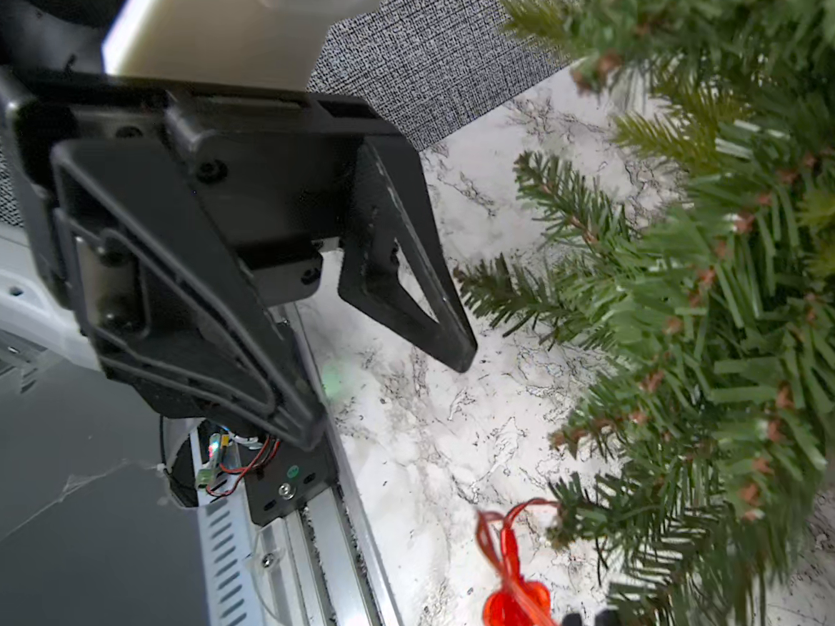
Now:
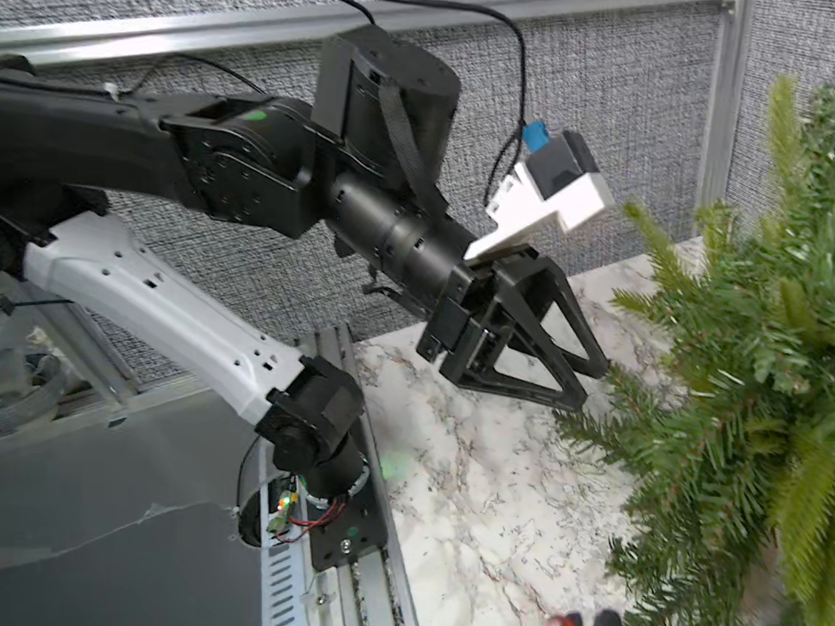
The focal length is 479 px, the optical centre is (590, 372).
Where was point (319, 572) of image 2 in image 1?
[262, 526]
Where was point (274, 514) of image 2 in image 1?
[205, 464]
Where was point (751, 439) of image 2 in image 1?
[819, 244]
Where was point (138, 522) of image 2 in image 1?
[62, 499]
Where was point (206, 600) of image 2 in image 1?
[144, 579]
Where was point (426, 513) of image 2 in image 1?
[381, 432]
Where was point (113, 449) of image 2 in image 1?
[28, 417]
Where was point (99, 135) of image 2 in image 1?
moved
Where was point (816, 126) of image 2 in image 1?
out of view
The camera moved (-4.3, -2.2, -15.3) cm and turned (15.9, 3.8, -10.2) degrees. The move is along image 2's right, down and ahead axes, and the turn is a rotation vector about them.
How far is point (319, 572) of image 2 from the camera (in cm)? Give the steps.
Match in image 1: (262, 526)
Lens distortion: small, but non-square pixels can throw off triangulation
Depth by eye ≈ 48.8 cm
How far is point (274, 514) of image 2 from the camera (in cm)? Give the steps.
Match in image 1: (205, 464)
Lens distortion: small, but non-square pixels can throw off triangulation
Depth by eye ≈ 53.7 cm
